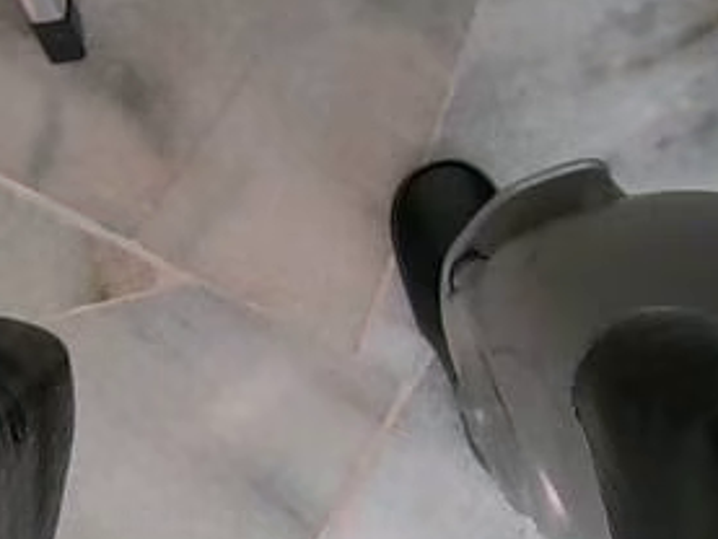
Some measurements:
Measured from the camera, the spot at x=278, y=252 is 61.3 cm away.
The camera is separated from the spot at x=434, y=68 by 60.0 cm.
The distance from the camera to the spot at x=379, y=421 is 62.6 cm.
